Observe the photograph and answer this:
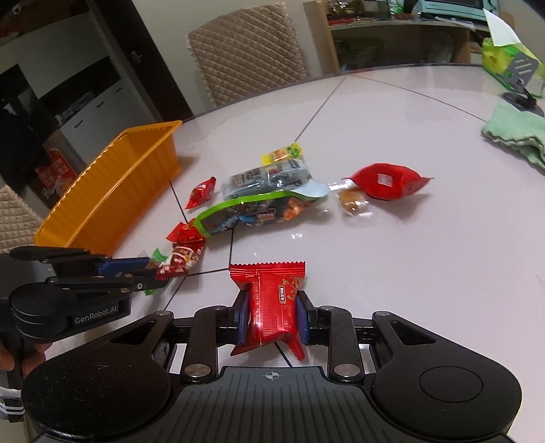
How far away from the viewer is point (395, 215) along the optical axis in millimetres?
192

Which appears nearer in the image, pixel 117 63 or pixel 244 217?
pixel 244 217

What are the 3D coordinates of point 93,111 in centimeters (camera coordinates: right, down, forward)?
(-171.9, -118.9, 177.7)

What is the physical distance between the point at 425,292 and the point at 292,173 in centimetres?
15.3

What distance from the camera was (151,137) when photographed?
35.0cm

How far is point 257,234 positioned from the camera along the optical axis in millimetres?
227

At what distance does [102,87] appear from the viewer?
1924 mm

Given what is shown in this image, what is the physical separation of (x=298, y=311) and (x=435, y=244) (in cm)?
12.4

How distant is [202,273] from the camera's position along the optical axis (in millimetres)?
220

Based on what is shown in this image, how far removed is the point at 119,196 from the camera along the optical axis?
268 mm

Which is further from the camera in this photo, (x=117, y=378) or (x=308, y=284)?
(x=308, y=284)

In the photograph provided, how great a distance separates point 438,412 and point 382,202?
7.50 inches

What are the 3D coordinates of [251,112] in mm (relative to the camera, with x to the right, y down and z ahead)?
(-36, -213, 403)

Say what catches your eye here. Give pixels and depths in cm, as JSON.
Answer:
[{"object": "red packet", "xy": [273, 307], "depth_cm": 12.7}]

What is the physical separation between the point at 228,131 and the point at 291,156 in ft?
0.569

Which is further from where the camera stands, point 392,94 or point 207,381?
point 392,94

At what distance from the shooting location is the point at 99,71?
1831mm

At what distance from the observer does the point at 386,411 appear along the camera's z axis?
0.041m
